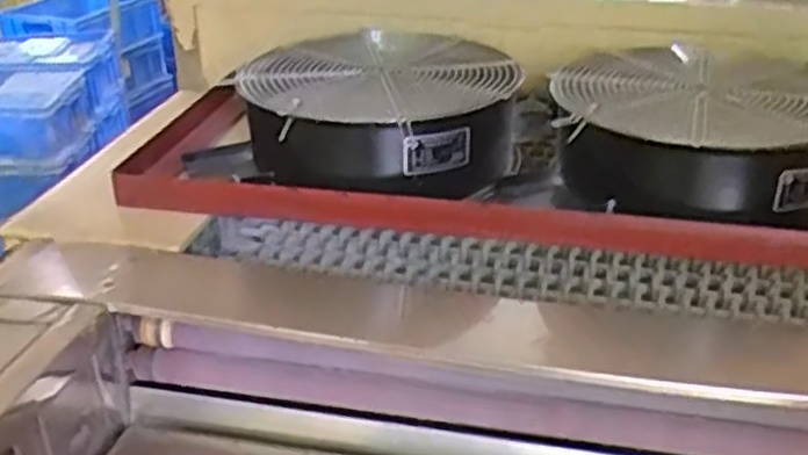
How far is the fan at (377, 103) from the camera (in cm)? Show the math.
Opposite edges: (234, 85), (513, 107)
Real span ≈ 32.7 cm
Apparent span = √((513 − 234)² + (107 − 85)²) = 280 px
Focal length ≈ 850 px
Depth = focal length × real span ÷ apparent span = 850 × 32.7 ÷ 280 = 99.3 cm
